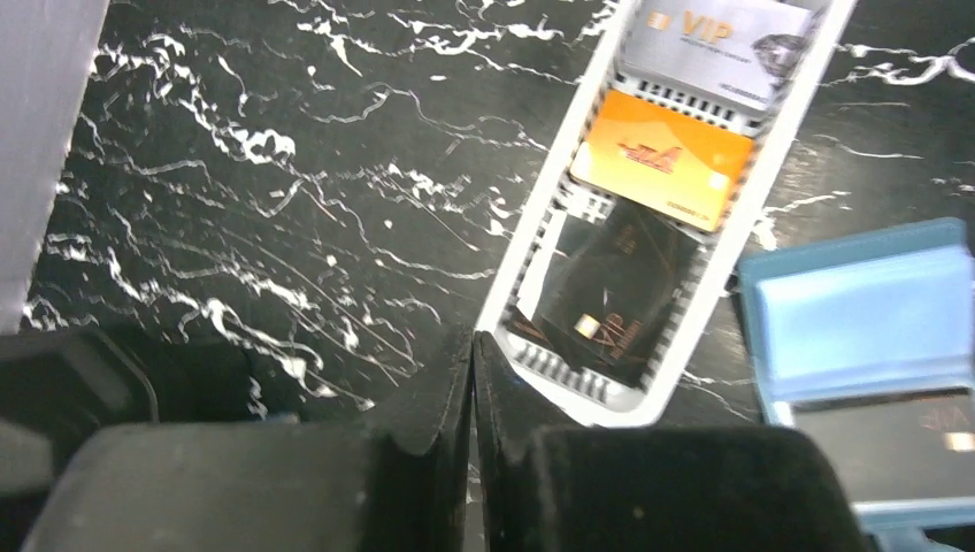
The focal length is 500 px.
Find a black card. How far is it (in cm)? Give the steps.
Position in the image: (895, 442)
Edges: (882, 396), (890, 501)
Span in pixels = sqrt((890 - 882)**2 + (501 - 396)**2) = 105 px
Actual span ~ 5.3 cm
Depth = focal length * actual span / span in pixels = 500 * 5.3 / 105 = 25.2 cm
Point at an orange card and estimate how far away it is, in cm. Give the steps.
Position in the image: (658, 158)
Edges: (642, 204), (678, 114)
Span in pixels = sqrt((678 - 642)**2 + (204 - 114)**2) = 97 px
Actual span ~ 5.4 cm
Depth = focal length * actual span / span in pixels = 500 * 5.4 / 97 = 27.8 cm
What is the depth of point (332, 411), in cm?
34.4
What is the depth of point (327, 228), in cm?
34.7
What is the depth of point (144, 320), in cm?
38.1
